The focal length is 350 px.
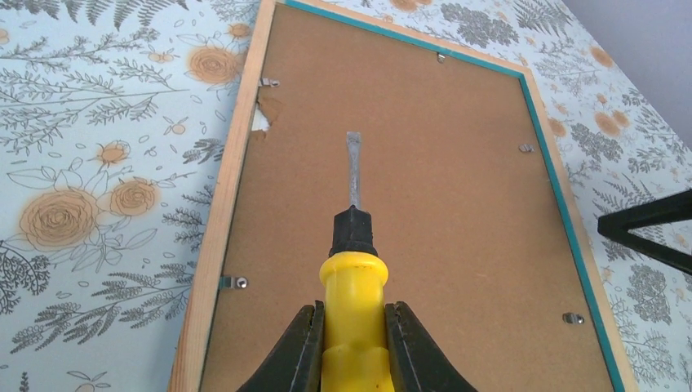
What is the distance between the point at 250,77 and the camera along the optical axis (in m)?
0.303

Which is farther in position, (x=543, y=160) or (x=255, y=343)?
(x=543, y=160)

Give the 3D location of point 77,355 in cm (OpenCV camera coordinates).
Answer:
(-14.7, 8.8, 19.0)

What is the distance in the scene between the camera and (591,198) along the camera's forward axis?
39.3 centimetres

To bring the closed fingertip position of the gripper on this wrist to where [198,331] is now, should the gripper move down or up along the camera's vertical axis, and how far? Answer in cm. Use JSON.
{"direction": "down", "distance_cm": 4.5}

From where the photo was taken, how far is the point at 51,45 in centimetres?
27.2

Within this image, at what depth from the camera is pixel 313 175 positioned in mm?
280

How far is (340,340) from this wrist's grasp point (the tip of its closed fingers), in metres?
0.027

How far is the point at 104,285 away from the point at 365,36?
33.2cm

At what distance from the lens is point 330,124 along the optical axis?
0.310m

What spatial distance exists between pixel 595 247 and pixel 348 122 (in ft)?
0.927

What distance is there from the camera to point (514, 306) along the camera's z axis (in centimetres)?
28.3

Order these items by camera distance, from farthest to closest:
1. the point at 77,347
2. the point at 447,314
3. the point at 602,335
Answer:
the point at 602,335, the point at 447,314, the point at 77,347

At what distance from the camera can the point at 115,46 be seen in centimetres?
29.1

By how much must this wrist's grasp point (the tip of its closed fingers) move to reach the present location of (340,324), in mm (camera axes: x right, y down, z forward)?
(-3, -5, -14)

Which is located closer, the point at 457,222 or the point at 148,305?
the point at 148,305

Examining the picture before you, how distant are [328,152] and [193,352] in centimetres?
17.2

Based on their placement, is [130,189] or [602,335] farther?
[602,335]

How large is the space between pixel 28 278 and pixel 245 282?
0.120 metres

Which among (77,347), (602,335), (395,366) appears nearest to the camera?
(395,366)

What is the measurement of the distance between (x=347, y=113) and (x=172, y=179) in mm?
157

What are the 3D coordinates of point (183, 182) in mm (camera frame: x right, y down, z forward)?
(-119, -9, 254)

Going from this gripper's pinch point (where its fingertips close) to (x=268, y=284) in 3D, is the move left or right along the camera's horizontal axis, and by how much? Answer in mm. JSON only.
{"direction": "left", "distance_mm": 54}

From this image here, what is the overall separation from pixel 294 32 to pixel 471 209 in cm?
24.4

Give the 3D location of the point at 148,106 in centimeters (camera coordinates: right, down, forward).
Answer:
(-15.6, -6.9, 27.4)

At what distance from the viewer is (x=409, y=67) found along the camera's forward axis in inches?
15.15

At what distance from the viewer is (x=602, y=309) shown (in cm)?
30.3
